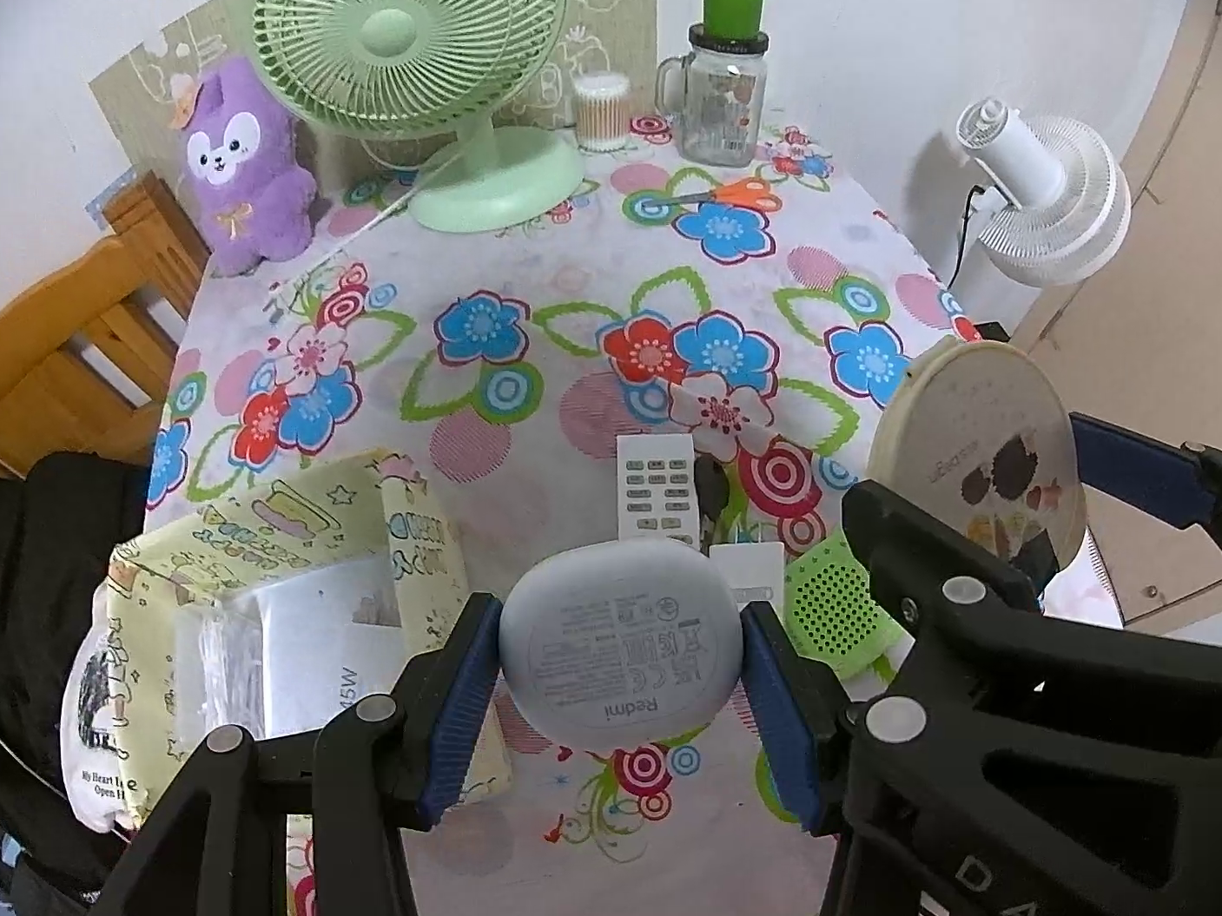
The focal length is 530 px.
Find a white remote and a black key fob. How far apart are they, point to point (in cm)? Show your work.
White remote: at (657, 485), depth ≈ 29.4 cm
Black key fob: at (709, 483), depth ≈ 29.5 cm
Offset in the image plane ≈ 2.9 cm
Depth offset = 29.5 - 29.4 = 0.1 cm
Total distance = sqrt(offset in the image plane^2 + depth offset^2) = sqrt(2.9^2 + 0.1^2) = 2.9 cm
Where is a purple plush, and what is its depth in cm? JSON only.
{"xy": [242, 168], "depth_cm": 34.5}
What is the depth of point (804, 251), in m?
0.404
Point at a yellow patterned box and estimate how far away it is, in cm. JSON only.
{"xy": [281, 559], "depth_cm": 25.5}
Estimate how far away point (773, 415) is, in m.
0.333
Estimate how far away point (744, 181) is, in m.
0.453
